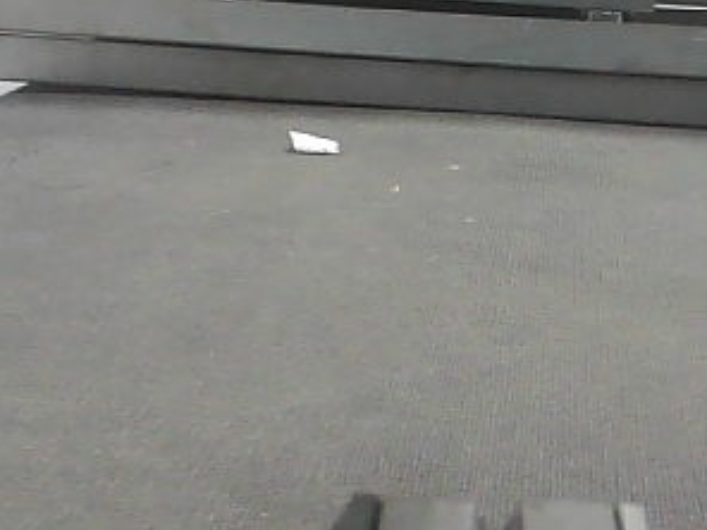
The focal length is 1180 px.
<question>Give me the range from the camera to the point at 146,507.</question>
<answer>39.9 cm.</answer>
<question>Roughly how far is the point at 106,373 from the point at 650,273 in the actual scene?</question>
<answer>29.0 cm.</answer>
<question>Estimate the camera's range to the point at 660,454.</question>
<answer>43.7 cm.</answer>
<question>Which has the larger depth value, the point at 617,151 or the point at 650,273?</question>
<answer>The point at 617,151.</answer>
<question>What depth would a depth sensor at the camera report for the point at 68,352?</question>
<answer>51.9 cm.</answer>
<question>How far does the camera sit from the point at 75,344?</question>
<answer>52.8 cm.</answer>
